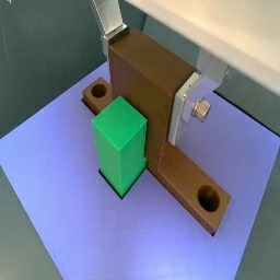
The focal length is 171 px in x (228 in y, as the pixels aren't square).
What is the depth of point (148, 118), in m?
0.132
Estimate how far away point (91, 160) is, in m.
0.173
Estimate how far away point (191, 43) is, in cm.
32.3
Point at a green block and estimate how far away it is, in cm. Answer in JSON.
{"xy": [120, 143], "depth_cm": 11.8}
